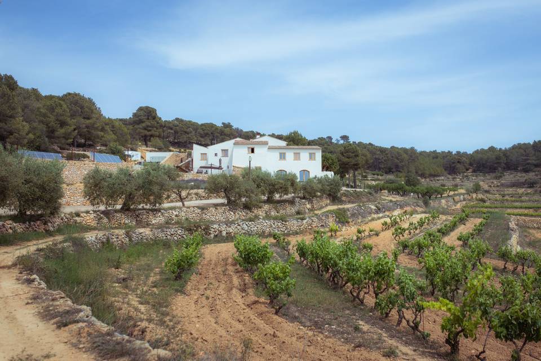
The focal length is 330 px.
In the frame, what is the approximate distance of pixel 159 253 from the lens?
16.9m

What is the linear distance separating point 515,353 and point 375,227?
24.1 m

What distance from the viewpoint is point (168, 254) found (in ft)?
55.1

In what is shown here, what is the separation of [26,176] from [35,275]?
7.64 meters

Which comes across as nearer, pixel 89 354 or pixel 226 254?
pixel 89 354

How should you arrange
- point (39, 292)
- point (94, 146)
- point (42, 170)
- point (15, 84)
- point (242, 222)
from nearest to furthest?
point (39, 292) < point (42, 170) < point (242, 222) < point (15, 84) < point (94, 146)

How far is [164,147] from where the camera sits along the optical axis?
6900cm

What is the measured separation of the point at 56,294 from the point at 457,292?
40.2 ft

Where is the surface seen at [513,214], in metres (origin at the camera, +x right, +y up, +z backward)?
(30.47, -4.27, -41.53)

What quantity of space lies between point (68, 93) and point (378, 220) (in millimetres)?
49973

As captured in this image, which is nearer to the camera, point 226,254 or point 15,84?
point 226,254

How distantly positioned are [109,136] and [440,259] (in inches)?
2096

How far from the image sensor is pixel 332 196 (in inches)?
1492

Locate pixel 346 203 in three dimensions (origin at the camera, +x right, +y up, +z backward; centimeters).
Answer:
(873, -263, -3816)

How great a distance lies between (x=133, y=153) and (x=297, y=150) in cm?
2717

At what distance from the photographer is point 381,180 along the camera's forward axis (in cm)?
7819

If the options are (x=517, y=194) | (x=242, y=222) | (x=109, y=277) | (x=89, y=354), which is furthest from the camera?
(x=517, y=194)

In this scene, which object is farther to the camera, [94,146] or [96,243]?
[94,146]

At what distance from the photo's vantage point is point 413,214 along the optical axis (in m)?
41.4

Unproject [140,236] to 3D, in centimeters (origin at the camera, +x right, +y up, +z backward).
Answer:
(-713, -306, -1811)

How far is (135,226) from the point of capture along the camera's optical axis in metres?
19.5

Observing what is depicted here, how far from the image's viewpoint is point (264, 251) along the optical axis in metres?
13.2

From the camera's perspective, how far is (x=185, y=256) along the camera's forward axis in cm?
1227
